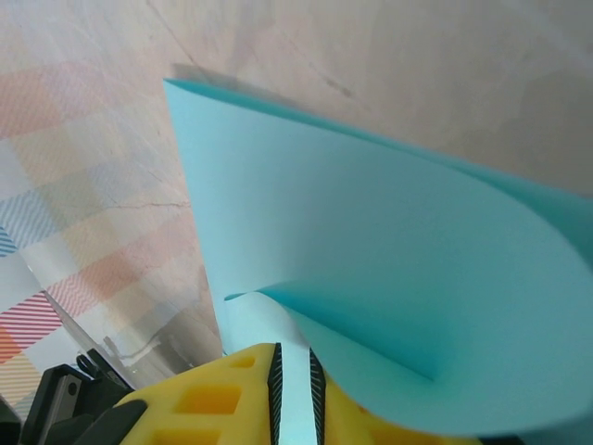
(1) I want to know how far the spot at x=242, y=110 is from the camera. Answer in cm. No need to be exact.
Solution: Approx. 7 cm.
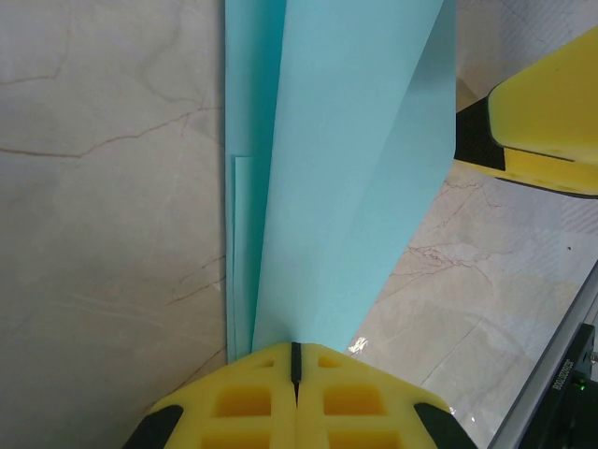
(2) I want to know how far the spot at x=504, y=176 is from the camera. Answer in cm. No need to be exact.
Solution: Approx. 14 cm.
